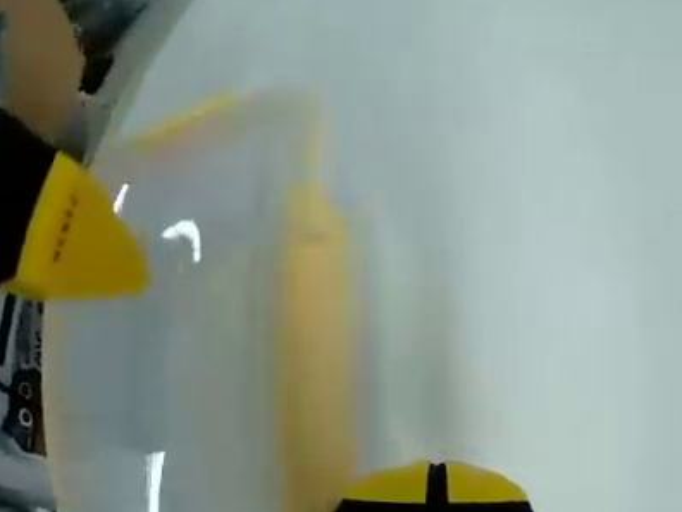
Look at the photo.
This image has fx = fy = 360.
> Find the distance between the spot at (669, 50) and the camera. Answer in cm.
Approx. 13.7cm.
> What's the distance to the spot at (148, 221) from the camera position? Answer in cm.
Approx. 23.8cm.
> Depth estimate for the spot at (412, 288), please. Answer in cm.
Approx. 15.1cm.
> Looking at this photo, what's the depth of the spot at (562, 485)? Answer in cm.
Approx. 10.3cm.
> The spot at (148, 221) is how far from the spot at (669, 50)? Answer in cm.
Approx. 37.3cm.
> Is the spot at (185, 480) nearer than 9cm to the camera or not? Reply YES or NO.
NO.
